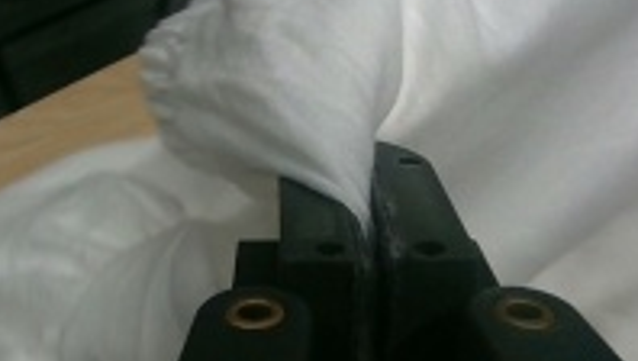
Which one is less deep in the scene, the surface at (346, 56) or the cloth @ (504, 37)?
The surface at (346, 56)
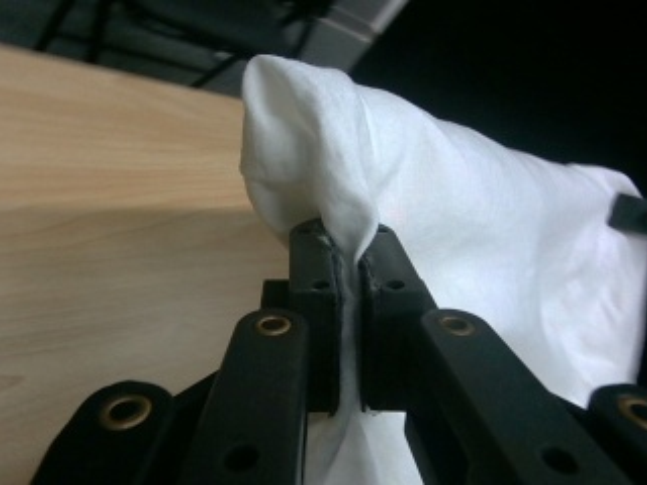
Which one is less deep in the scene, the surface at (102, 463) or the surface at (126, 166)?
The surface at (102, 463)
